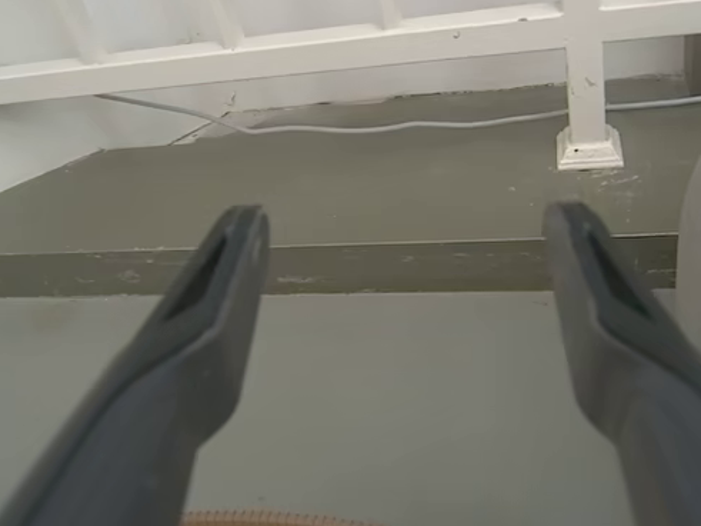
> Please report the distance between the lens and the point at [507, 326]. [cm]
About 72.5 cm
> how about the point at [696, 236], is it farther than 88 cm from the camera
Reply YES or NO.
NO
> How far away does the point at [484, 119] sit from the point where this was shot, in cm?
About 90.0 cm
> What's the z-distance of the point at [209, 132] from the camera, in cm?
About 105.5 cm
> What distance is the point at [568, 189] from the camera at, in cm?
About 74.7 cm
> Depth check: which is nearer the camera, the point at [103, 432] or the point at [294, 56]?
The point at [103, 432]
